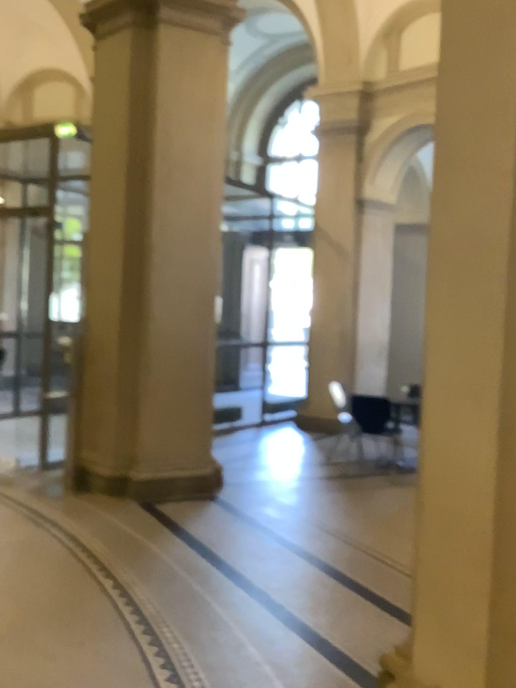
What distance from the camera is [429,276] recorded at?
271 cm

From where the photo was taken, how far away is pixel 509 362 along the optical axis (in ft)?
7.46

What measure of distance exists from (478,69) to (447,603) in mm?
1812

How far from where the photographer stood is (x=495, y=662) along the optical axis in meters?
2.29

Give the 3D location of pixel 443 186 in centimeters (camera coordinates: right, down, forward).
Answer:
(66, -56, 262)

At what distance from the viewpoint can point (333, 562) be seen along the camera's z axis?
474 centimetres

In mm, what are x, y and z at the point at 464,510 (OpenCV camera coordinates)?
(683, 549, 2462)

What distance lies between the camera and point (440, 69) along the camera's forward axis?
272 cm

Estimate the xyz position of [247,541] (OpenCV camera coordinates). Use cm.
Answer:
(-7, 132, 502)

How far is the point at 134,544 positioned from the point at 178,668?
1.61m

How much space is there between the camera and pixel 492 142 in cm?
235

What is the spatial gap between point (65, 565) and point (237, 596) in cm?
108

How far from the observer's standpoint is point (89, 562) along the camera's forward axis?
4549 mm

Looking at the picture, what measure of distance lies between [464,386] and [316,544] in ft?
9.26

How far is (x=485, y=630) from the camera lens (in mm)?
2301

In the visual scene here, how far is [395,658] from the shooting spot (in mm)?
2842
